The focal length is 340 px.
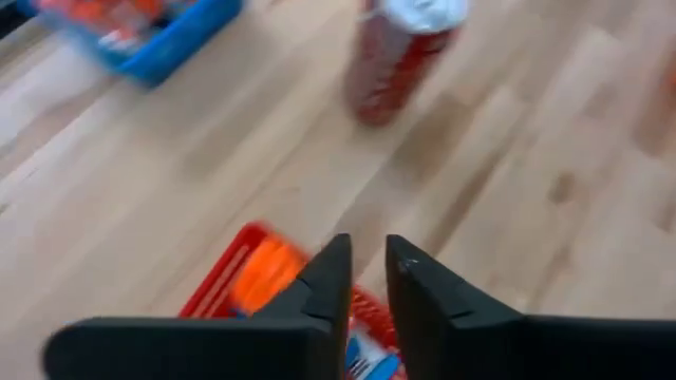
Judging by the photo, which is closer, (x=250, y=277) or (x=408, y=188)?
(x=250, y=277)

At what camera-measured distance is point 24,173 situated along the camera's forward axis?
0.269m

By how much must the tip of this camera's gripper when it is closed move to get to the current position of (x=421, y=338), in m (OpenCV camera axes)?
(0.008, 0.012, -0.036)

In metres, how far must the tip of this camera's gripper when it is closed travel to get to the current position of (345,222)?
0.187

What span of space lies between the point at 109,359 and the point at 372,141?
29.4 centimetres

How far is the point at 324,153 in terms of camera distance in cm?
30.8

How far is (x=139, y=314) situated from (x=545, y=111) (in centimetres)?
41.7

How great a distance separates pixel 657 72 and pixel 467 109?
9.64 inches

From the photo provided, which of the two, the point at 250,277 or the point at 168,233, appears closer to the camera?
the point at 250,277

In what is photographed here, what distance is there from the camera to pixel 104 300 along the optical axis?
0.257m

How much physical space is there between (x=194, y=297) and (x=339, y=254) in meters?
0.167

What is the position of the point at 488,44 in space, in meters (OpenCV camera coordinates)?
(0.158, -0.157, 0.361)

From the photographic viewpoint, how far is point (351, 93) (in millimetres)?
303

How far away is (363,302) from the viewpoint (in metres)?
0.239

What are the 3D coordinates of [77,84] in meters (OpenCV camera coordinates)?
(-0.225, -0.093, 0.290)

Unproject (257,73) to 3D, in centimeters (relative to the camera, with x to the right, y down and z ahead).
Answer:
(-7.7, -11.1, 31.6)

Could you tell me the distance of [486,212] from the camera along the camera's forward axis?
31.7cm

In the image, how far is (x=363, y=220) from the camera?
0.299m

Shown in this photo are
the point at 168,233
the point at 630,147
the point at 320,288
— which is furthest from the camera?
the point at 630,147

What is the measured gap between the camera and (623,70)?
379 mm

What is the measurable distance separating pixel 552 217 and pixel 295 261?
254mm

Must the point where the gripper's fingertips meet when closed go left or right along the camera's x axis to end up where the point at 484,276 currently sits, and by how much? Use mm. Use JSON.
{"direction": "right", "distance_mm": 118}

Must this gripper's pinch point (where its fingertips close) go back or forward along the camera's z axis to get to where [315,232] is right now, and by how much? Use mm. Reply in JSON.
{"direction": "forward", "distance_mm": 181}

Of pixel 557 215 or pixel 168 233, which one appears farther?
pixel 557 215

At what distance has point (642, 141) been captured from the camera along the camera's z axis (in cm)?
36.1

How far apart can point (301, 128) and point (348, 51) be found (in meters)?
0.095

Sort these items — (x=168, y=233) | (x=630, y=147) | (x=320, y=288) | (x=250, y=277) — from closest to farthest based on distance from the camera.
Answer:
1. (x=320, y=288)
2. (x=250, y=277)
3. (x=168, y=233)
4. (x=630, y=147)
